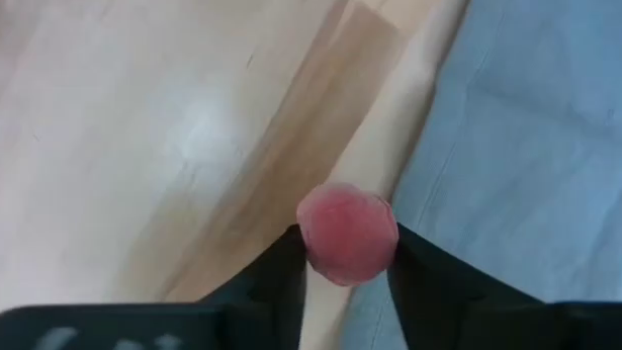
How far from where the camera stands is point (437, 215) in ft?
0.386

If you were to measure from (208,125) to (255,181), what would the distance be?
0.079 ft

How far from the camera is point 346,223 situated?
9.0 centimetres

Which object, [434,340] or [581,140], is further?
[581,140]

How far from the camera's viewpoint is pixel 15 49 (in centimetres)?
10.3

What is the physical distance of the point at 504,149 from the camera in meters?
0.119

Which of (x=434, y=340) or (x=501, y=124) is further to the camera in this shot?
(x=501, y=124)

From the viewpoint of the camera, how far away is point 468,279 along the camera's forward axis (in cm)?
6.6

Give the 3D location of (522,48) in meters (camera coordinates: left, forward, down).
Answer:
(-0.077, 0.119, -0.047)

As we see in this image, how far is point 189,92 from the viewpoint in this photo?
4.30 inches

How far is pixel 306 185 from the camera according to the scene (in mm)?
114

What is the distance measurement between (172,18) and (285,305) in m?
0.097

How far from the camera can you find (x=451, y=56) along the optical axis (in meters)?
0.117

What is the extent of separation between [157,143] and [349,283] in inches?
3.00

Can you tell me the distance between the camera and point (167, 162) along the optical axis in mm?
109

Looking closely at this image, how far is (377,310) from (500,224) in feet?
0.183

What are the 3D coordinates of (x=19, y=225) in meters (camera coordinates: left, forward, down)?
(0.094, 0.105, 0.016)

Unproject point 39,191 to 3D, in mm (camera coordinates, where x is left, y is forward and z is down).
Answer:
(87, 105, 5)

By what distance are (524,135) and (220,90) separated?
0.363ft

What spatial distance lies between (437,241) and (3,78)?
6.01 inches

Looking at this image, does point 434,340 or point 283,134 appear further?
point 283,134
